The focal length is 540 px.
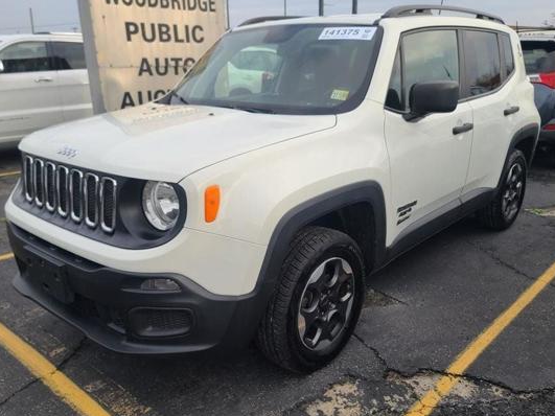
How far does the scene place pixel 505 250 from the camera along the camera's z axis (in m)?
4.62

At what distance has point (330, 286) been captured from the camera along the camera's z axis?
2789mm

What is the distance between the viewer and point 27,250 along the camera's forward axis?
2.63 metres

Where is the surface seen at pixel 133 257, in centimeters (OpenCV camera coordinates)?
(-59, 20, 218)

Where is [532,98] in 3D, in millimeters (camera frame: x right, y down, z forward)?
(2319, -992, 4989)

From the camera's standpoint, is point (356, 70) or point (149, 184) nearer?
point (149, 184)

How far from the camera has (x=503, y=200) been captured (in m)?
4.82

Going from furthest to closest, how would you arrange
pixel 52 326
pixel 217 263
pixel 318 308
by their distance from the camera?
pixel 52 326
pixel 318 308
pixel 217 263

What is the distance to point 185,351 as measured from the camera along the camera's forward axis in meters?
2.29

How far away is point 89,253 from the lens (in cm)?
229

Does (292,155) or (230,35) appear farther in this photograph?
(230,35)

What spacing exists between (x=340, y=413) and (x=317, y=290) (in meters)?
0.59

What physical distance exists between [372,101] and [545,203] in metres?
3.91

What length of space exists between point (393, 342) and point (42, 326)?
2.16 m

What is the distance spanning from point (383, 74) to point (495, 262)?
2.09 metres

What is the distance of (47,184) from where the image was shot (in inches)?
106

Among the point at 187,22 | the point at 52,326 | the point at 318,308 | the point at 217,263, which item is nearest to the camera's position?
the point at 217,263

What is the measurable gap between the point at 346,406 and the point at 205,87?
7.36ft

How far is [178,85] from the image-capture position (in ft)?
12.9

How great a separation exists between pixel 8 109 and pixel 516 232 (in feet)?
22.1

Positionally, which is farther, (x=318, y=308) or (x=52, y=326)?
(x=52, y=326)

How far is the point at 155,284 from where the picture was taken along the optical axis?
2199mm

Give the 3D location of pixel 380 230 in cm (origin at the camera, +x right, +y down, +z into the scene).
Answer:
(58, 13, 305)
